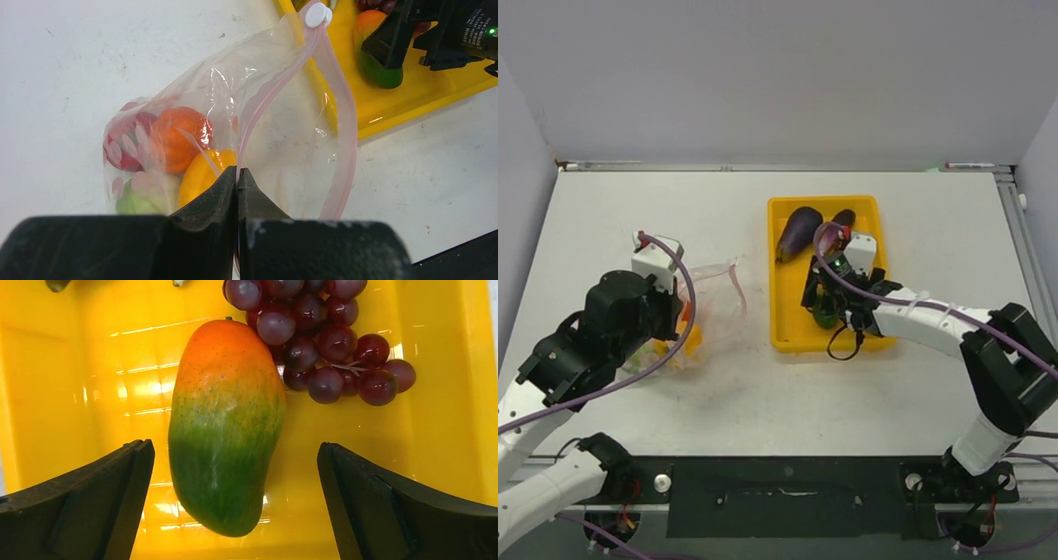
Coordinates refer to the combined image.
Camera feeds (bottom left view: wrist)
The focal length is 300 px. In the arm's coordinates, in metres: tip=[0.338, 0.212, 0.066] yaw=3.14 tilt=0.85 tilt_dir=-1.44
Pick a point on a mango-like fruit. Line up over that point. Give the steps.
Mango-like fruit: at (226, 418)
Where the gripper would land: (235, 447)
Gap right in the picture ≈ -0.003 m
Gap up in the picture ≈ 0.014 m
Picture right, in the arm's axes = (cos(yaw), sin(yaw)) = (cos(3.14), sin(3.14)) = (-1.000, 0.002)
Picture up, in the arm's axes = (-sin(yaw), cos(yaw)) = (-0.002, -1.000)
Move = gap right · picture right + gap up · picture up = -0.003 · (-1.000, 0.002) + 0.014 · (-0.002, -1.000) = (0.003, -0.014) m
Target = tip + move = (0.338, 0.212) + (0.003, -0.014) = (0.341, 0.198) m
Length of the move = √(0.003² + (-0.014)²) = 0.014 m
Lined up already (within 0.02 m)? 0.014 < 0.02, so yes
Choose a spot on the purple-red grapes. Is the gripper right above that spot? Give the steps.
Purple-red grapes: at (316, 320)
Where the gripper would land: (235, 447)
Gap right in the picture ≈ 0.041 m
Gap up in the picture ≈ 0.063 m
Picture right, in the arm's axes = (cos(yaw), sin(yaw)) = (cos(3.14), sin(3.14)) = (-1.000, 0.002)
Picture up, in the arm's axes = (-sin(yaw), cos(yaw)) = (-0.002, -1.000)
Move = gap right · picture right + gap up · picture up = 0.041 · (-1.000, 0.002) + 0.063 · (-0.002, -1.000) = (-0.041, -0.063) m
Target = tip + move = (0.338, 0.212) + (-0.041, -0.063) = (0.297, 0.149) m
Length of the move = √((-0.041)² + (-0.063)²) = 0.075 m
Lined up (within 0.02 m)? 0.075 ≥ 0.02, so no
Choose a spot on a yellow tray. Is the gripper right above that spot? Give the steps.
Yellow tray: at (19, 397)
Where the gripper would land: (235, 447)
Gap right in the picture ≈ -0.120 m
Gap up in the picture ≈ 0.025 m
Picture right, in the arm's axes = (cos(yaw), sin(yaw)) = (cos(3.14), sin(3.14)) = (-1.000, 0.002)
Picture up, in the arm's axes = (-sin(yaw), cos(yaw)) = (-0.002, -1.000)
Move = gap right · picture right + gap up · picture up = -0.120 · (-1.000, 0.002) + 0.025 · (-0.002, -1.000) = (0.120, -0.025) m
Target = tip + move = (0.338, 0.212) + (0.120, -0.025) = (0.458, 0.187) m
Length of the move = √(0.120² + (-0.025)²) = 0.123 m
Lined up (within 0.02 m)? 0.123 ≥ 0.02, so no
